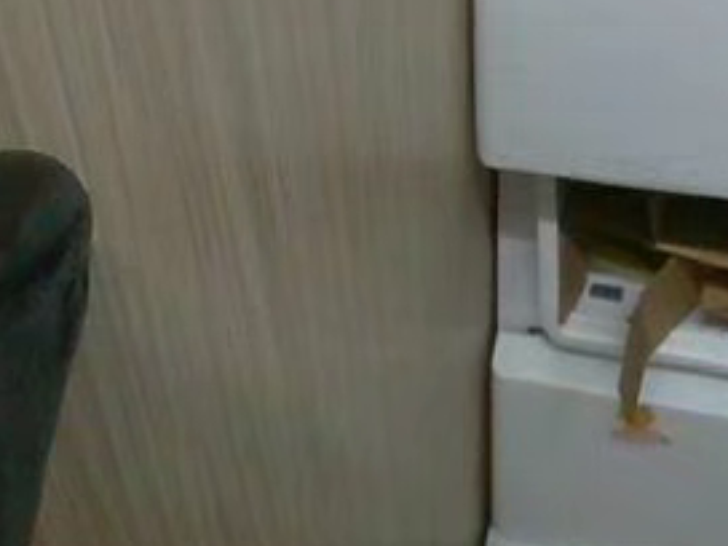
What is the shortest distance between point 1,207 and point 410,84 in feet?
0.710

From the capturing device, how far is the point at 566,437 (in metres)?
0.509

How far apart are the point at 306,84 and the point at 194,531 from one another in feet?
0.276

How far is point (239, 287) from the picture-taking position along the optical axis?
18.2cm

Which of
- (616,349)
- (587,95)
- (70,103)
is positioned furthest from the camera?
(616,349)

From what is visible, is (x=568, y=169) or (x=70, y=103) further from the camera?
(x=568, y=169)

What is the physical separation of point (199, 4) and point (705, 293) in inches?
13.88

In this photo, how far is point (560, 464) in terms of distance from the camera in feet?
1.724

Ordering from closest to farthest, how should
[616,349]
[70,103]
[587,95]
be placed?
1. [70,103]
2. [587,95]
3. [616,349]

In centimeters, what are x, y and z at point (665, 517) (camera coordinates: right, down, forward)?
(14.2, 11.4, 53.1)

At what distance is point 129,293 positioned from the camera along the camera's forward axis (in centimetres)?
13.9

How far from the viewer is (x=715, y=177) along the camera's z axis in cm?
35.8

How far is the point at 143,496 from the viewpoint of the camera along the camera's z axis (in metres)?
0.150

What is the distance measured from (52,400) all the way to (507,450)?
457 mm

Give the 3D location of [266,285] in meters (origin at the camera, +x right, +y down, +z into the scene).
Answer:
(-0.017, 0.002, 0.196)

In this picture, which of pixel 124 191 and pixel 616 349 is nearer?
pixel 124 191

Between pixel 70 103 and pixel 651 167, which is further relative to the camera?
pixel 651 167

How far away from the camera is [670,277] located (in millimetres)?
442

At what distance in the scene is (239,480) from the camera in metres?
0.192

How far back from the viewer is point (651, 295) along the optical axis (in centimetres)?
43.9

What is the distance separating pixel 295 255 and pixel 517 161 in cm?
18.2

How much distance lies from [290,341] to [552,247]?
0.253 metres

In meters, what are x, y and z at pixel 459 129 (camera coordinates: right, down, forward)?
(0.032, -0.048, 0.364)
